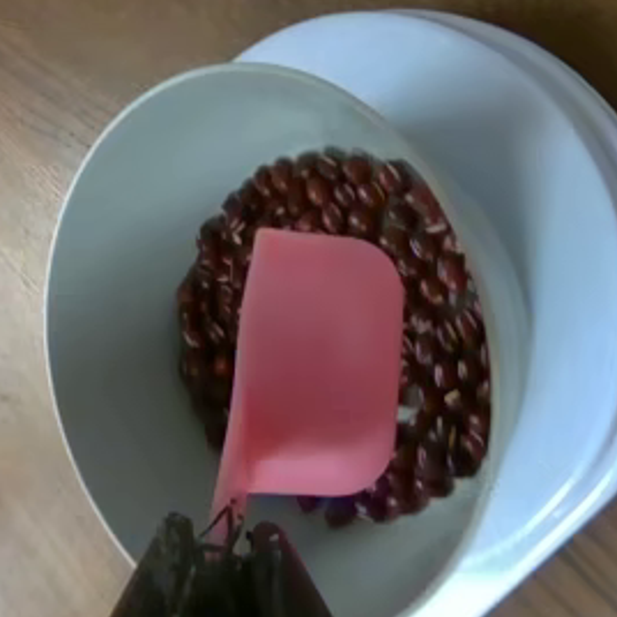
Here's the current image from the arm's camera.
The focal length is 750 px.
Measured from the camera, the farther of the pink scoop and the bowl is the bowl.
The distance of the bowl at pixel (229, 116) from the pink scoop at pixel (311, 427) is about 82mm.
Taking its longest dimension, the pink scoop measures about 42mm.
